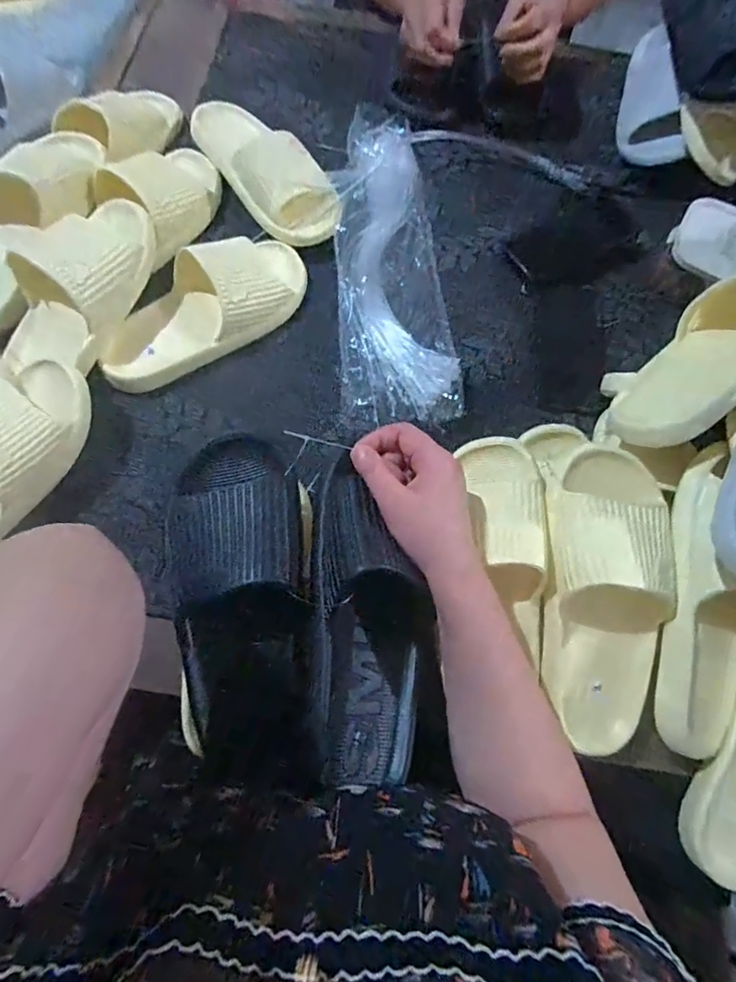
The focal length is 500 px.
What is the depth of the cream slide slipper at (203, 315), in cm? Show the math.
Edges: (98, 362), (303, 263)
Physical span across the view ≈ 24.5 cm
Span in the image = sqrt((303 - 98)^2 + (362 - 263)^2) = 228 px
Distance from the camera = focal length * physical span / span in the image = 500 * 24.5 / 228 = 53.7 cm
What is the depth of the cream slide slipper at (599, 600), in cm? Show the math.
Edges: (605, 446), (601, 758)
Physical span across the view ≈ 25.3 cm
Span in the image = sqrt((605 - 601)^2 + (758 - 446)^2) = 312 px
Distance from the camera = focal length * physical span / span in the image = 500 * 25.3 / 312 = 40.5 cm
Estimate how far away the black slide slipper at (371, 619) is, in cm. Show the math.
Edges: (343, 453), (339, 788)
Physical span across the view ≈ 25.5 cm
Span in the image = sqrt((343 - 339)^2 + (788 - 453)^2) = 335 px
Distance from the camera = focal length * physical span / span in the image = 500 * 25.5 / 335 = 38.1 cm
